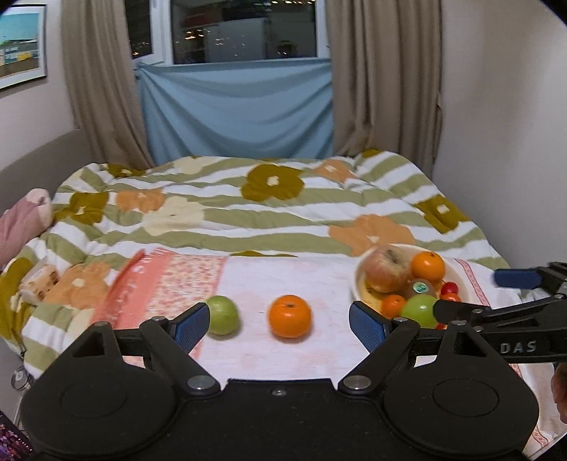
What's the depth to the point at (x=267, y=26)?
Approximately 111.8 centimetres.
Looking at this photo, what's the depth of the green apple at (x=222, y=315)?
32.1 centimetres from the camera.
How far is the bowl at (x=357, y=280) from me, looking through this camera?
Its depth is about 37.9 centimetres.
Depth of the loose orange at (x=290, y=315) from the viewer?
31.9 centimetres from the camera.
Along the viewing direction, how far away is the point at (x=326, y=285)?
It's 40.9 centimetres away.
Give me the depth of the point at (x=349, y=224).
86.4 centimetres, roughly.
